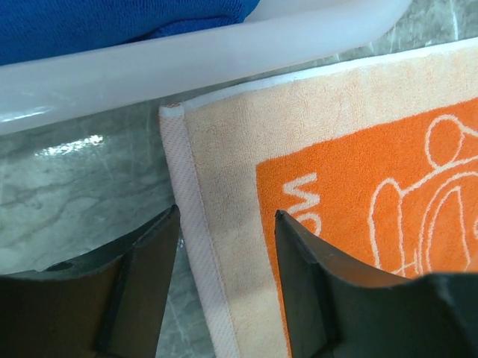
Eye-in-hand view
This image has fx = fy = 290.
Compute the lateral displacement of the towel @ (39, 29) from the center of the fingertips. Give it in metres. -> 0.06 metres to the left.
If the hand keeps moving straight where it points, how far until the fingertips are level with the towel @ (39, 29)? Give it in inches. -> The towel @ (39, 29): 1 inch.
